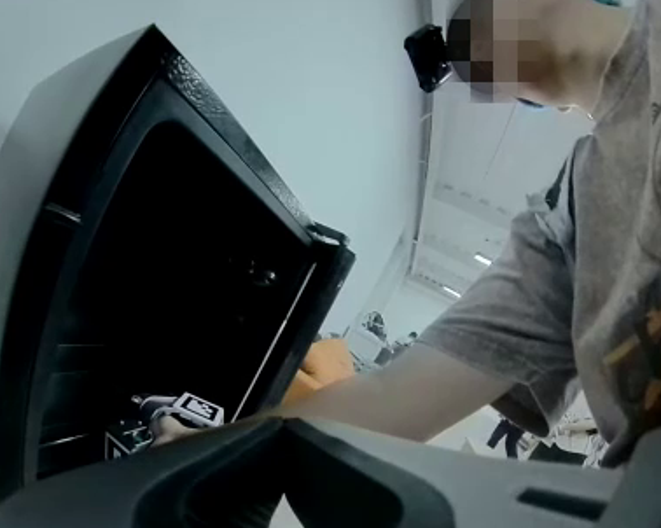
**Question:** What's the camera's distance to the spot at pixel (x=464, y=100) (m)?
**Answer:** 1.80 m.

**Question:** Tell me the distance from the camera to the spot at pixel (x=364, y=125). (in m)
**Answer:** 1.24 m.

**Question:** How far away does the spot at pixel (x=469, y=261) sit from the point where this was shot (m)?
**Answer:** 4.09 m.

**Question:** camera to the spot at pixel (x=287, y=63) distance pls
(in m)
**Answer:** 0.66 m.

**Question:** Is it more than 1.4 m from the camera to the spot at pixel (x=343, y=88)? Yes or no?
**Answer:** No.

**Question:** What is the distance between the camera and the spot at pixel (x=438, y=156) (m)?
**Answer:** 2.41 m.

